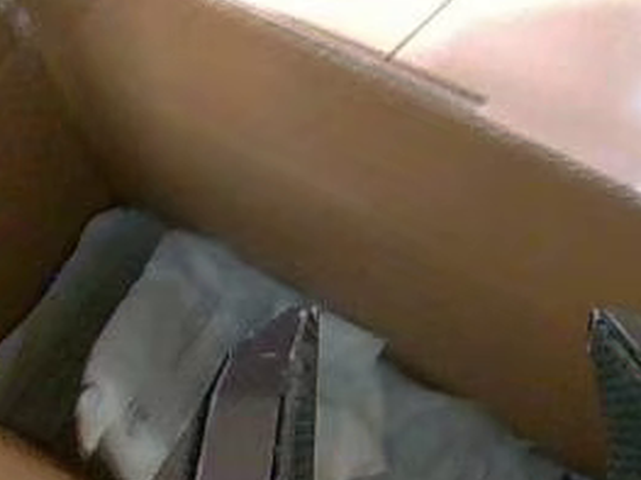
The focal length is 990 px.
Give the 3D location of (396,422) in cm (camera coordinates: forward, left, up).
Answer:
(58.6, -4.5, -10.8)

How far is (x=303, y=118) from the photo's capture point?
399 millimetres

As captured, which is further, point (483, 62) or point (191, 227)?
point (483, 62)

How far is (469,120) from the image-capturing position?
33.7 cm

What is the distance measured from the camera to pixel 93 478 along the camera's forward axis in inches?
20.54

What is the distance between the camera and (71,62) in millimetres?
478

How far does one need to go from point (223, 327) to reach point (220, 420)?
0.485 m

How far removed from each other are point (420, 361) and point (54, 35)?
272 mm

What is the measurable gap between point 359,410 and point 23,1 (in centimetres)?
28.9

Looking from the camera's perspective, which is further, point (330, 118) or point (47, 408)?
point (47, 408)

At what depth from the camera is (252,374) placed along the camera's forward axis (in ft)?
0.311

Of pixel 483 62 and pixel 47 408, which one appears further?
pixel 483 62

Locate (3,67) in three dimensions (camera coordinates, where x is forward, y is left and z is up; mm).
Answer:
(483, 152, 84)

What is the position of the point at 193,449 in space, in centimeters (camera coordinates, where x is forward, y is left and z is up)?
(8.7, 1.1, -1.8)

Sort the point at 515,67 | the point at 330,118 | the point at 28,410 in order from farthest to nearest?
1. the point at 515,67
2. the point at 28,410
3. the point at 330,118

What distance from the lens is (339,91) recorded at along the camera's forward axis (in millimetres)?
364

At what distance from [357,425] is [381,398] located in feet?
0.083

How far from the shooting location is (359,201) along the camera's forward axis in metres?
0.434

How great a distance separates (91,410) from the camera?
0.488 m

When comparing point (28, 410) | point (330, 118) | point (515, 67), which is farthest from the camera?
point (515, 67)

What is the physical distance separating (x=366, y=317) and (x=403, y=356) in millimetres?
43

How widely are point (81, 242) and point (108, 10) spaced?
224mm

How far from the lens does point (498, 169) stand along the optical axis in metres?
0.350
